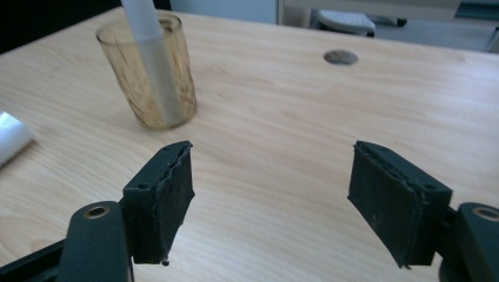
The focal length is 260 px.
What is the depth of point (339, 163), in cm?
23.3
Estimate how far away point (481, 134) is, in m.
0.25
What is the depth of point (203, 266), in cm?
17.7
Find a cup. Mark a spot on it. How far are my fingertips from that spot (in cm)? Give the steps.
Where the fingertips would meet: pixel (269, 160), depth ≈ 11.2 cm
Cup: pixel (161, 105), depth ≈ 26.0 cm
Forward = object depth - fingertip depth = 26.0 - 11.2 = 14.8 cm
Right of the fingertips ≈ -9.7 cm
Down from the fingertips ≈ -4.6 cm
Distance = sqrt(forward^2 + right^2 + down^2) = sqrt(14.8^2 + (-9.7)^2 + (-4.6)^2) = 18.3 cm
